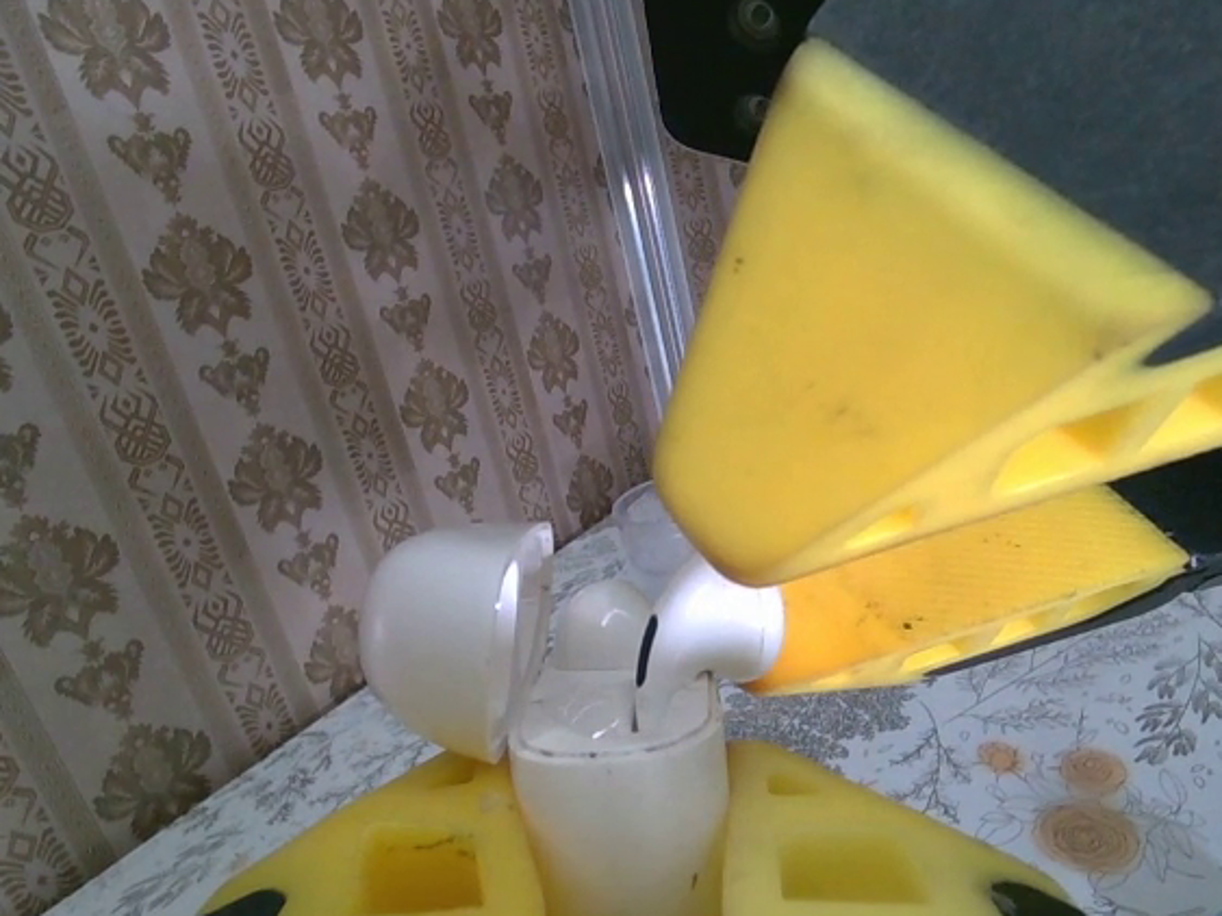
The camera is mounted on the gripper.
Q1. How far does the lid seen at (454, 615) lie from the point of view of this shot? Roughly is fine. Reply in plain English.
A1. The camera is separated from the lid seen at (454, 615) by 7 cm.

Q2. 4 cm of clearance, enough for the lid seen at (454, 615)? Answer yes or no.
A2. Yes.

